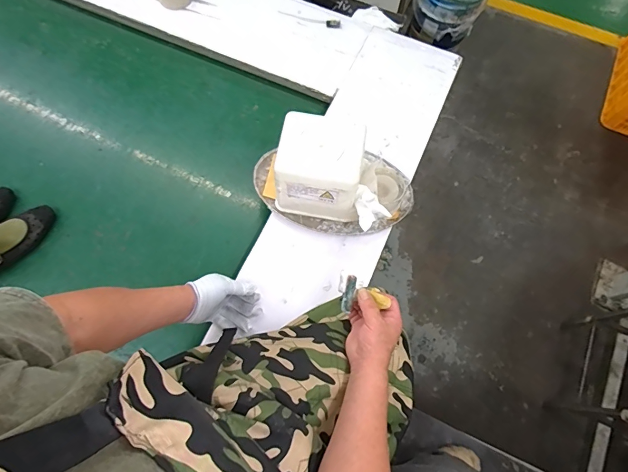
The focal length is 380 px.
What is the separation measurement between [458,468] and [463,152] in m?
1.414

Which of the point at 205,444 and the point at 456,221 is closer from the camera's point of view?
the point at 205,444

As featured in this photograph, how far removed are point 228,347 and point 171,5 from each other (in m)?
0.925

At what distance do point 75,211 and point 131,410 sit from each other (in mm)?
767

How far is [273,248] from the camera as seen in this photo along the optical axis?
2.570 feet

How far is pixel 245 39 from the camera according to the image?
3.209 ft

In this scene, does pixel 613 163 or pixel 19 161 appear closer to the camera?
pixel 19 161

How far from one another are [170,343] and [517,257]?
4.547 ft

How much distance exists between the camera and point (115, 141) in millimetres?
936

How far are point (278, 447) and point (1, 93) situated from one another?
1.142 m

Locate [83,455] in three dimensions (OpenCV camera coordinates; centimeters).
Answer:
(-13.5, 12.9, 22.3)

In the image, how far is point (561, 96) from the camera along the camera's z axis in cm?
185.9

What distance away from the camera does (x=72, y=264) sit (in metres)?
0.815

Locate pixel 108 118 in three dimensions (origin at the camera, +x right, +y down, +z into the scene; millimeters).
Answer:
(-522, -298, 956)

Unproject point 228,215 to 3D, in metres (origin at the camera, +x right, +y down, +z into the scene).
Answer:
(-0.194, -0.046, 0.861)

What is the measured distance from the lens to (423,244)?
1.609 m

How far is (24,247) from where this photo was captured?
2.684 feet

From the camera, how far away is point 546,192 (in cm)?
167.1

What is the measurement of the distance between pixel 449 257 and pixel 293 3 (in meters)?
1.101

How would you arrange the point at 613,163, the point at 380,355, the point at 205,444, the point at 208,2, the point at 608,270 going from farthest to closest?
the point at 613,163 → the point at 608,270 → the point at 208,2 → the point at 380,355 → the point at 205,444

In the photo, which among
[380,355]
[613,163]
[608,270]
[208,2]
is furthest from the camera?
[613,163]

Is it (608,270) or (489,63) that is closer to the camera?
(608,270)

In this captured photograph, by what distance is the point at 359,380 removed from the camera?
1.804 feet
